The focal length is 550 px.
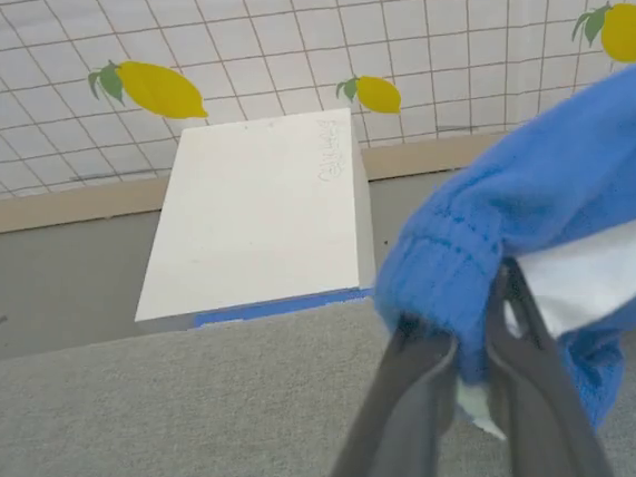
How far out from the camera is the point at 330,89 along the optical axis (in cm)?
70.7

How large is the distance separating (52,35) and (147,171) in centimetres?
20.9

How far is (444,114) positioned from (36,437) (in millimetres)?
596

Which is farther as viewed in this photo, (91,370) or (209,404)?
(91,370)

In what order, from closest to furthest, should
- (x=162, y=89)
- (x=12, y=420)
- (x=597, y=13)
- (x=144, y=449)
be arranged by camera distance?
(x=144, y=449)
(x=12, y=420)
(x=597, y=13)
(x=162, y=89)

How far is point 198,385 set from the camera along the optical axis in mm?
278

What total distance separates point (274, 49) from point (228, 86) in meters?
0.079

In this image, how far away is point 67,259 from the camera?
86.4 cm

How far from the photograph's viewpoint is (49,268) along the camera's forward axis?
2.826 ft

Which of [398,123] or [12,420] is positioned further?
[398,123]

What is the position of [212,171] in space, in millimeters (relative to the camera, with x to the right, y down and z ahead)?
(-125, -83, 711)

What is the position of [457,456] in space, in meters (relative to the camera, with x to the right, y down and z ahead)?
(0.055, 0.089, 0.217)

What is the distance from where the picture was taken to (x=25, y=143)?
2.574 feet

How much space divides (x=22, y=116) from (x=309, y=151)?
34.7 centimetres

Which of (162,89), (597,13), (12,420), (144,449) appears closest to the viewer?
(144,449)

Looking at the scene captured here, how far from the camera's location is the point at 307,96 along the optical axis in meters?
0.716

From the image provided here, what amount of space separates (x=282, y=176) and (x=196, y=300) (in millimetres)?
177

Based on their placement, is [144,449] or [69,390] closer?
[144,449]

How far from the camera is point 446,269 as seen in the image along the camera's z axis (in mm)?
85

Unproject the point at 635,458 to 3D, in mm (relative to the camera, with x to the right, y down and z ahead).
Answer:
(124, 89, 196)

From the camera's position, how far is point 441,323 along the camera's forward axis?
82 millimetres

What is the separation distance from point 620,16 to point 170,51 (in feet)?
1.766

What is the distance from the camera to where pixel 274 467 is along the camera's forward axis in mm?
237
